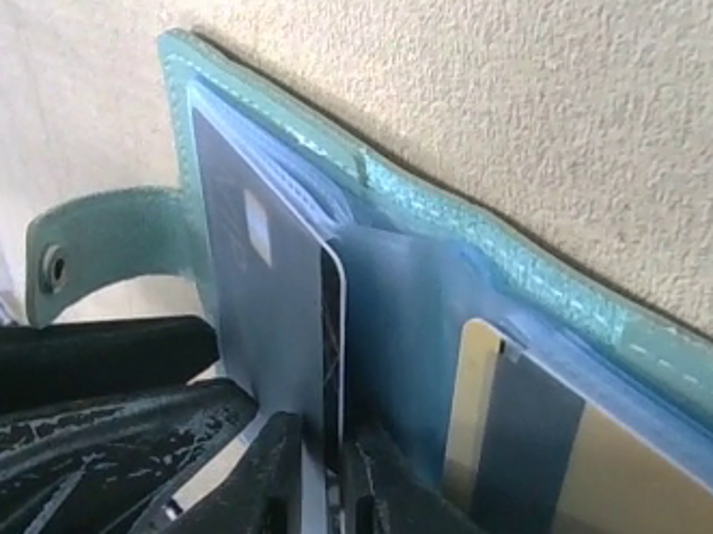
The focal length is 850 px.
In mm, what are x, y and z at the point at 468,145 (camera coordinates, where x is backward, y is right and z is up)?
(-106, 14, 15)

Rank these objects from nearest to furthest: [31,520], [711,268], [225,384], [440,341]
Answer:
1. [711,268]
2. [440,341]
3. [31,520]
4. [225,384]

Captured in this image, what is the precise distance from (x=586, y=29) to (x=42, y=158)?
0.22 meters

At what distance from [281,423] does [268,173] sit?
0.04 meters

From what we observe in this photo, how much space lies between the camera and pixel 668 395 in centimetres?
8.9

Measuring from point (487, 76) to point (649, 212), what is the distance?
0.97 inches

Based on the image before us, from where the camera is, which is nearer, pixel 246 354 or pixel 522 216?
pixel 522 216

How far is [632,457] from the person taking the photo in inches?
3.66

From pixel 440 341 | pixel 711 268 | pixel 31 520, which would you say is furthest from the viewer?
pixel 31 520

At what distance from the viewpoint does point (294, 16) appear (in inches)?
4.94

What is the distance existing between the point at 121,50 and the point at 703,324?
0.14 m

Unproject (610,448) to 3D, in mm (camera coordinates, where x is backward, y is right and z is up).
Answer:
(-95, 29, -21)

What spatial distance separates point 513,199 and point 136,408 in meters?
0.09

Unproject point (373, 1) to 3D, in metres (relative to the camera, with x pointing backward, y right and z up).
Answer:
(-0.110, 0.002, 0.033)

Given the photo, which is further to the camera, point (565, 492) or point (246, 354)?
point (246, 354)

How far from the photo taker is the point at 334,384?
13.1 cm

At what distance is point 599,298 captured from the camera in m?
0.09

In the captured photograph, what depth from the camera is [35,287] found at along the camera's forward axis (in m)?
0.17

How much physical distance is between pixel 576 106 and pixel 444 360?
40mm

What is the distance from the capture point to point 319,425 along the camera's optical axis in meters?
0.14

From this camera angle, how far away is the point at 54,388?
168 mm

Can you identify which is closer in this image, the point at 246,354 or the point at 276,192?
the point at 276,192

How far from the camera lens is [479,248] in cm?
10.5
